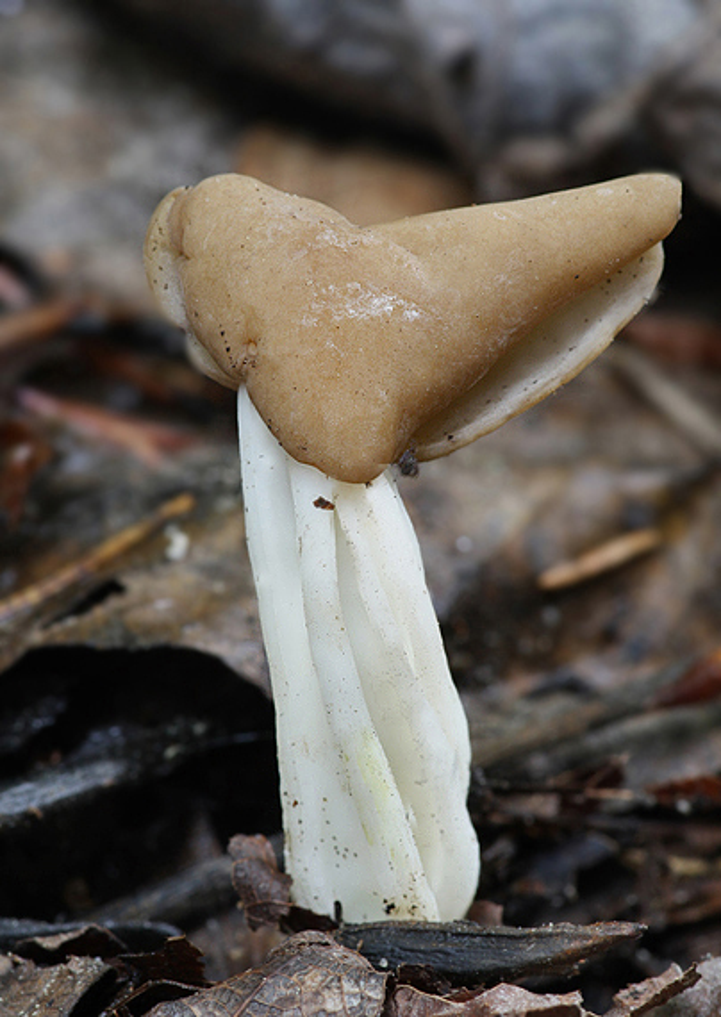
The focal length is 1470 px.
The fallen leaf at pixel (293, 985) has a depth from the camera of 13.7cm.
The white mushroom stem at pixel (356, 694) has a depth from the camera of 14.4cm.
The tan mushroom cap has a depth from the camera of 14.1cm.
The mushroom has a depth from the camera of 14.3cm.
